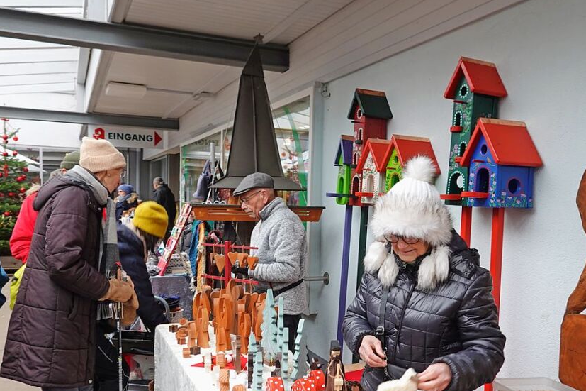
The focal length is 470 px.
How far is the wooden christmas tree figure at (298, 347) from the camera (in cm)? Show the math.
Edges: (302, 314), (297, 378)
True size ~ 26.8 cm
Size in pixels = sqrt((302 - 297)**2 + (378 - 314)**2) = 64 px
Depth = focal length * true size / size in pixels = 470 * 26.8 / 64 = 196.8 cm
